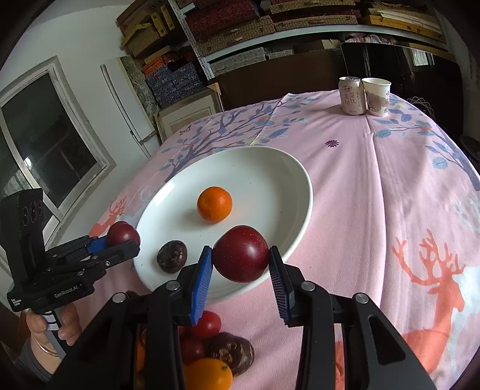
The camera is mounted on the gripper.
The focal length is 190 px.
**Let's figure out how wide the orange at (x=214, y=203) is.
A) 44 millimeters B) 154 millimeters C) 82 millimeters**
A

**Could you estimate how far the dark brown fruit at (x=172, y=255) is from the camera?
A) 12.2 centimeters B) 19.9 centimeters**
B

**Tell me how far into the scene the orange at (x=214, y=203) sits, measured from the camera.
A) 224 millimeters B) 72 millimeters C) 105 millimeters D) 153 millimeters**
A

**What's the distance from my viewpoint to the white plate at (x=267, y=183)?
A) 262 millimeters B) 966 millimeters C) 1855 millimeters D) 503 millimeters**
A

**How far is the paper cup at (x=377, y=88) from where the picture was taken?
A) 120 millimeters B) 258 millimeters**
B

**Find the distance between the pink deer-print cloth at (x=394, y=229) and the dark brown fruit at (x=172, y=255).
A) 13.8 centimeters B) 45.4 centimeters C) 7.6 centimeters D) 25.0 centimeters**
D

